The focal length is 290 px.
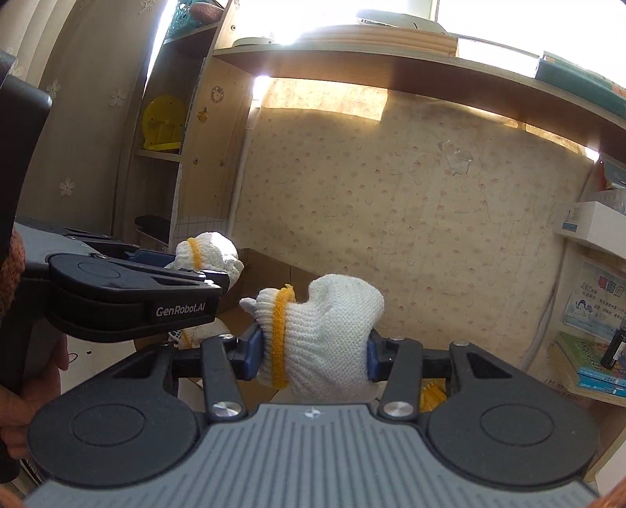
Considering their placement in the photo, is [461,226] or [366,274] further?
[366,274]

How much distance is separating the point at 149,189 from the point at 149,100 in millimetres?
205

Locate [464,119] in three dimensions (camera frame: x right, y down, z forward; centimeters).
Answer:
(20.9, -19.0, 34.1)

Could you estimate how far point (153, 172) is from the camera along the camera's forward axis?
57.5cm

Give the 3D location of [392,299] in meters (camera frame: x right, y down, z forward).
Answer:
(0.119, 0.070, 0.438)

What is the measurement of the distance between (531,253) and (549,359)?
165 millimetres

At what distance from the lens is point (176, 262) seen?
19.0 cm

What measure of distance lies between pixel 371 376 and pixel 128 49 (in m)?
0.60

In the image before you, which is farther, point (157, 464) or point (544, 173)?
point (544, 173)

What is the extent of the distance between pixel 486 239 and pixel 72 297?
43.2 cm

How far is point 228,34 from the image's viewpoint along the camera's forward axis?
1.251 ft

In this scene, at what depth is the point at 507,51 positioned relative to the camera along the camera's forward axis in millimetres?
280

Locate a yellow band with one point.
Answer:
(279,338)

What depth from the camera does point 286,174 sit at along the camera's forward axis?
0.49 metres

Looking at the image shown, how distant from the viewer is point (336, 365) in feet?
0.34

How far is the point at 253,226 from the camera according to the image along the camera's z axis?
1.767 feet

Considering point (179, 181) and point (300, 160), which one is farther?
point (300, 160)

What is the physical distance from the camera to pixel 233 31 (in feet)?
1.26
